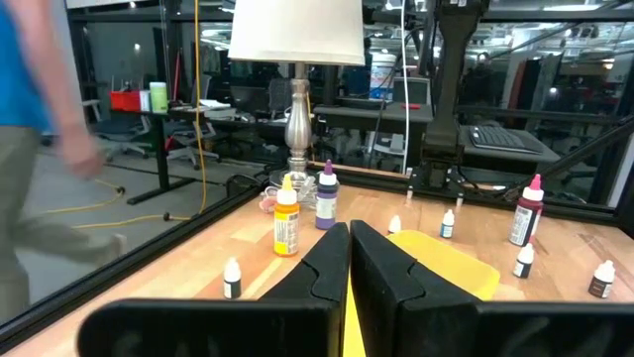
The camera is separated from pixel (148, 103) by 2.06 metres.
Looking at pixel (606, 80) and pixel (466, 43), the one further back is pixel (606, 80).
Pixel (526, 54) is at a depth of 2.41 metres.
From the camera, pixel (107, 200) is more distant than pixel (381, 334) by 2.18 metres.
From the viewpoint of this photo, pixel (120, 64) is 3.05 metres away.
Measured point to point, pixel (381, 334) and pixel (107, 200) are 2.66 metres apart.
Measured in 3D, the distance from pixel (526, 54) to pixel (606, 80) is 0.59 metres.
